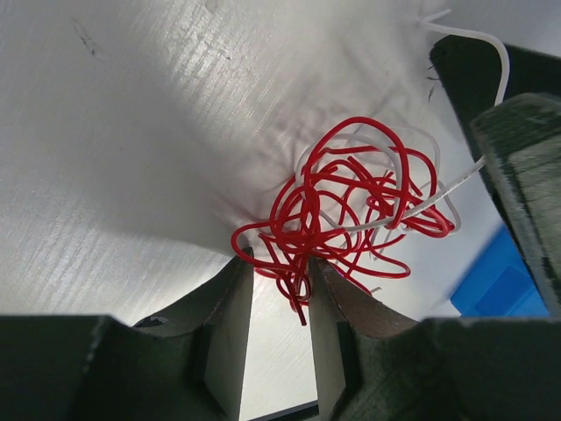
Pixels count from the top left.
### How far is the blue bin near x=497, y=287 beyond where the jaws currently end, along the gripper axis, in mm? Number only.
75

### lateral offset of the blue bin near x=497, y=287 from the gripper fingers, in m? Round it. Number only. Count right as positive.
0.21

